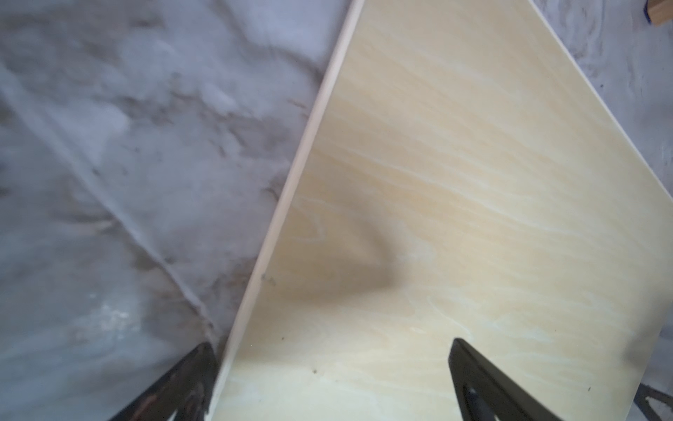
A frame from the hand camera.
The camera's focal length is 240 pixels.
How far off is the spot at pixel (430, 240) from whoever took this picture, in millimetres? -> 125
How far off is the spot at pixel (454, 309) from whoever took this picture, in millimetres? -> 138
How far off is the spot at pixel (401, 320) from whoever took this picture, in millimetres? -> 125
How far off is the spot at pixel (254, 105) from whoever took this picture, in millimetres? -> 88
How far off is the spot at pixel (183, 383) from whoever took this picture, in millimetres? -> 76
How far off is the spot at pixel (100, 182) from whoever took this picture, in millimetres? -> 74
